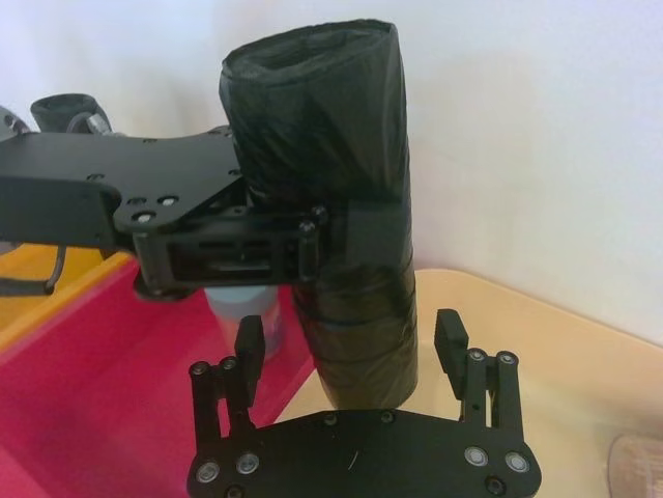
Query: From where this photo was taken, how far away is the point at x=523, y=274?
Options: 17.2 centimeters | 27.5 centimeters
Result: 27.5 centimeters
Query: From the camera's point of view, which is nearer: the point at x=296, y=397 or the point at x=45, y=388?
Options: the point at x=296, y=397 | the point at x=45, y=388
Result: the point at x=296, y=397
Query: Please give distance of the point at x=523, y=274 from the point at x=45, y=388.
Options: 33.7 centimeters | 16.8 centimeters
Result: 33.7 centimeters
